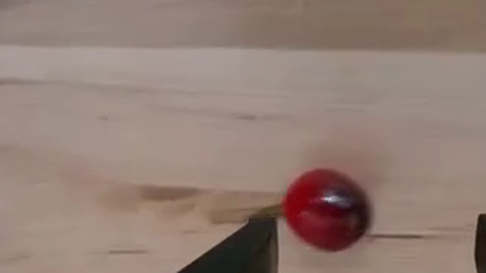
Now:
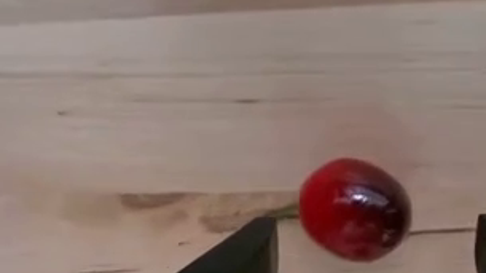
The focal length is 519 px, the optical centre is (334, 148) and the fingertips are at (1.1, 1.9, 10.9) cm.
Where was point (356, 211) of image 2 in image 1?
[330, 213]
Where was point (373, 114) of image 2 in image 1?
[348, 135]
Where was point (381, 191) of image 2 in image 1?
[351, 198]
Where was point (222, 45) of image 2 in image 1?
[233, 73]
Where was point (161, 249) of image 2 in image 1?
[170, 236]
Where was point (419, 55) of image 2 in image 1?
[386, 90]
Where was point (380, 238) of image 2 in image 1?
[348, 236]
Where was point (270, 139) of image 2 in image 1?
[263, 149]
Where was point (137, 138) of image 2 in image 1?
[161, 141]
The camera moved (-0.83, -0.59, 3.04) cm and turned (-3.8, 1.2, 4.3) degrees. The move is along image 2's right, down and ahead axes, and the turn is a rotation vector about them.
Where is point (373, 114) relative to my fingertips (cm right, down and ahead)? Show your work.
Match in image 1: (348, 135)
Lens distortion: small
With the camera's turn undone = (348, 135) rotated by (3.8, -1.2, -4.3) degrees = (335, 100)
Shift in x = 335 − 373 = -38 px
Pixels from centre = 335 − 334 = 1 px
Depth = (focal length × move right − pixels from centre × move ahead) ÷ shift = (519 × (-0.83) − 1 × 3.04) ÷ (-38) = (-430.77 − 3.04) ÷ (-38) = -433.81 ÷ (-38) = 11.4 cm
Right of the camera = (x − centre x) × depth ÷ focal length = (373 − 334) × 11.4 ÷ 519 = 0.9 cm
Down from the camera = (y − centre y) × depth ÷ focal length = (114 − 148) × 11.4 ÷ 519 = -0.7 cm
Offset = (right, down, depth) − fingertips = (0.9, -0.7, 11.4) − (1.1, 1.9, 10.9) = (-0.2, -2.6, 0.5) cm
Between the fingers? no
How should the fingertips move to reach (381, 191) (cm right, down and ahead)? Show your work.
Match in image 1: (351, 198)
Lens distortion: small
With the camera's turn undone = (351, 198) rotated by (3.8, -1.2, -4.3) degrees = (342, 162)
Shift in x = 342 − 381 = -39 px
Pixels from centre = 342 − 334 = 8 px
Depth = (focal length × move right − pixels from centre × move ahead) ÷ shift = (519 × (-0.83) − 8 × 3.04) ÷ (-39) = (-430.77 − 24.32) ÷ (-39) = -455.09 ÷ (-39) = 11.7 cm
Right of the camera = (x − centre x) × depth ÷ focal length = (381 − 334) × 11.7 ÷ 519 = 1.1 cm
Down from the camera = (y − centre y) × depth ÷ focal length = (191 − 148) × 11.7 ÷ 519 = 1.0 cm
Offset = (right, down, depth) − fingertips = (1.1, 1.0, 11.7) − (1.1, 1.9, 10.9) = (0.0, -0.9, 0.8) cm
Between the fingers? maybe
